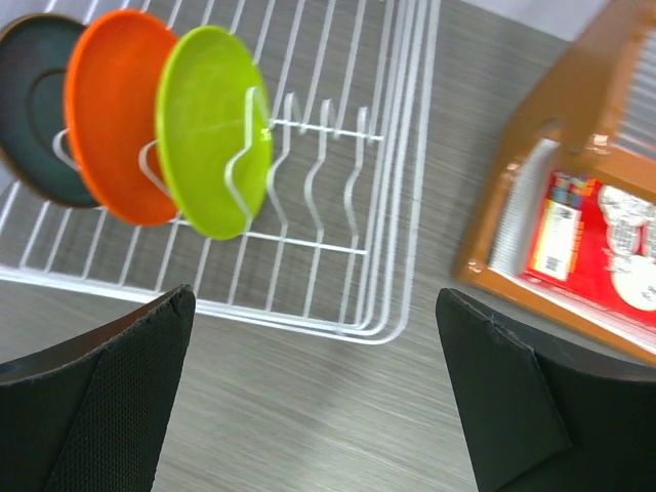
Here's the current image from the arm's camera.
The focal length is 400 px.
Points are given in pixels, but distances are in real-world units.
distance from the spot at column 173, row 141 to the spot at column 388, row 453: 27.7 cm
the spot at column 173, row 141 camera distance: 24.5 cm
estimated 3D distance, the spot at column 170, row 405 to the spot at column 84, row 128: 19.8 cm
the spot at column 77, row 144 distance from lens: 23.7 cm
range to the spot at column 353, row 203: 37.1 cm
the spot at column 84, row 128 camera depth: 24.4 cm
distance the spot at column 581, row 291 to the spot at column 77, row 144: 37.6 cm
